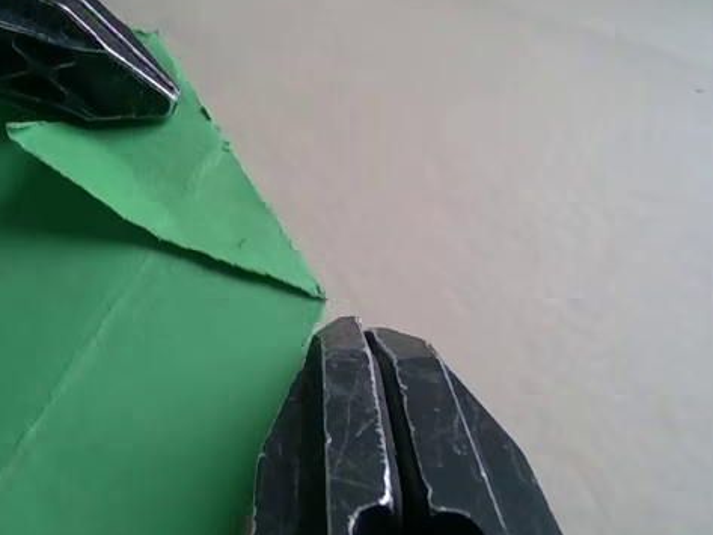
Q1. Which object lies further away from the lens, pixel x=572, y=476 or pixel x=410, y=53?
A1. pixel x=410, y=53

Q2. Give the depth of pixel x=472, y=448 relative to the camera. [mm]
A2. 66 mm

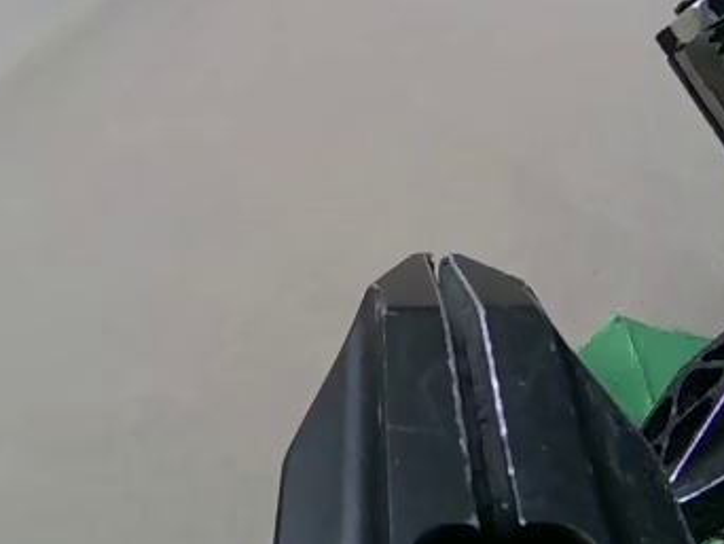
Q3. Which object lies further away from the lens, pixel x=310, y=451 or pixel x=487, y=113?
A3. pixel x=487, y=113

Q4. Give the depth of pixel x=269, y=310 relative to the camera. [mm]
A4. 158 mm

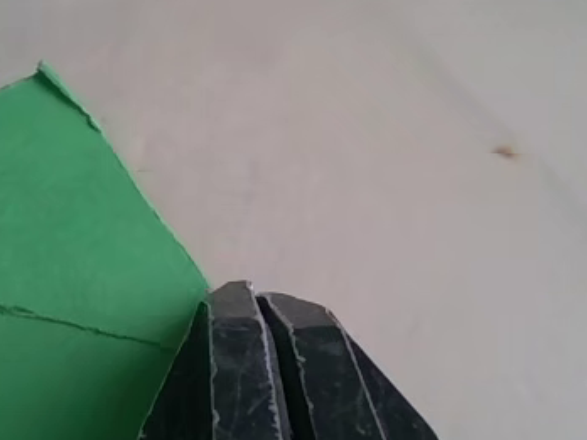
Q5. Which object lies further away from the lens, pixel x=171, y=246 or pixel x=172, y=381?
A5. pixel x=171, y=246

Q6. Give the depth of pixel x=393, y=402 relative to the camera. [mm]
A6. 71 mm

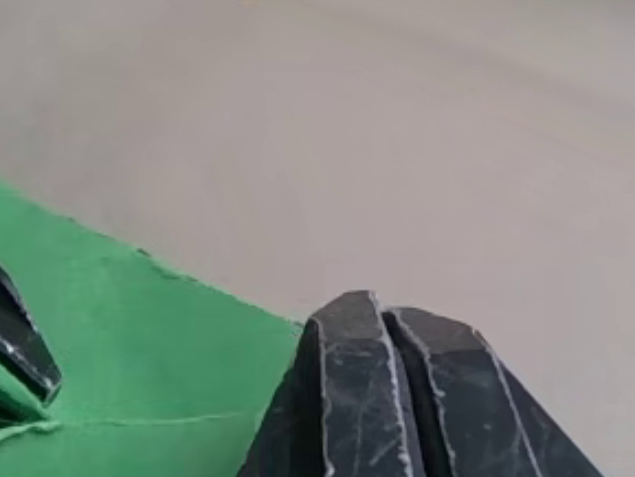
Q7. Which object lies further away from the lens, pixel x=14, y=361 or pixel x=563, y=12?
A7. pixel x=563, y=12

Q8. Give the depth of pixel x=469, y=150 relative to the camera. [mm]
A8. 157 mm

